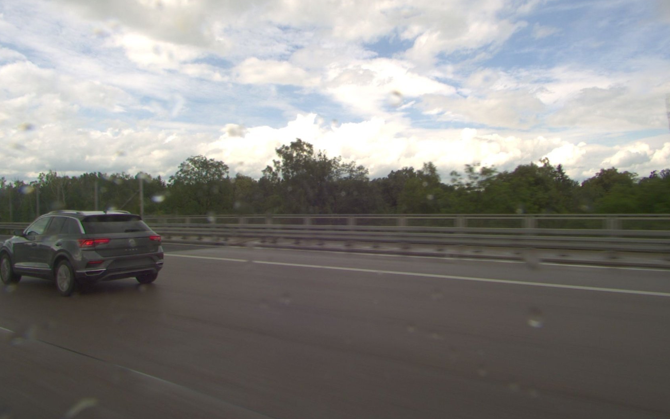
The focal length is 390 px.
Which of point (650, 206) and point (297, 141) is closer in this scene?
point (650, 206)

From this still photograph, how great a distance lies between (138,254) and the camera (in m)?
6.47

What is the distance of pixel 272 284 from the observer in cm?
825

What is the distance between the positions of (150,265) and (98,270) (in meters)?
0.92

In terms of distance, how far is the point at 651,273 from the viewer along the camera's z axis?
9.79m

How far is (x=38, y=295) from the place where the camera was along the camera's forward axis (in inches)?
278

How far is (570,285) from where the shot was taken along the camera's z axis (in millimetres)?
8359

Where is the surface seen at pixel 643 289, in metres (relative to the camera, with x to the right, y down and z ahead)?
(6.12, 1.53, 7.85)

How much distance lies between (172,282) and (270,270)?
2.84 m

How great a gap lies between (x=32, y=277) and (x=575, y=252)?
1522 centimetres

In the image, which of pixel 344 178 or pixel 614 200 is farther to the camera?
pixel 344 178

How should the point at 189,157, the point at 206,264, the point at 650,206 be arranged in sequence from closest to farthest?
1. the point at 206,264
2. the point at 650,206
3. the point at 189,157

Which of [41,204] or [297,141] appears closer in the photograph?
[41,204]

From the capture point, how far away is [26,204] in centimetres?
3768

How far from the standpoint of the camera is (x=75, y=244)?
23.2 feet

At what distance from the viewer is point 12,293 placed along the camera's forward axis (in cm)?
711

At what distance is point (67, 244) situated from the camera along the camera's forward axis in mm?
7096

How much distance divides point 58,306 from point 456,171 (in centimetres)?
4018

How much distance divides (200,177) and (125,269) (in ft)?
221

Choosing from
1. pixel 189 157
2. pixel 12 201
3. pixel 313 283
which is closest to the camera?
pixel 313 283

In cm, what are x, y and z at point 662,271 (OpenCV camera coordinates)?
(845, 154, 1020)

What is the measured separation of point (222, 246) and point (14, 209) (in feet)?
114

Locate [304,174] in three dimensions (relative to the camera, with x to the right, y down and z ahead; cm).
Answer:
(-443, -486, 5754)
